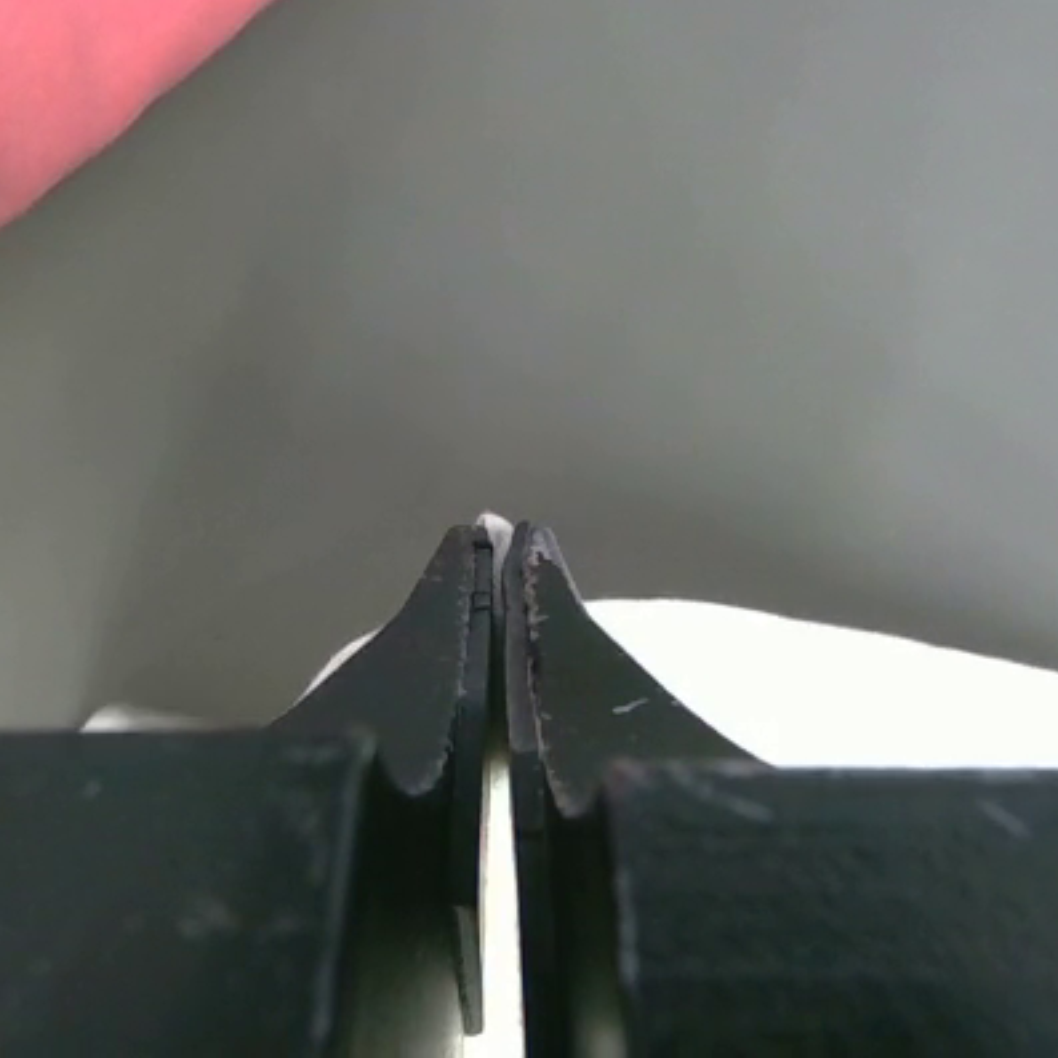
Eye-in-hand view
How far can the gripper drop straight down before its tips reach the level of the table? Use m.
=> 0.075 m
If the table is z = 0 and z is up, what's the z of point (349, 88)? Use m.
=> 0.000 m
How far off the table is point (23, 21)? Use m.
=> 0.034 m
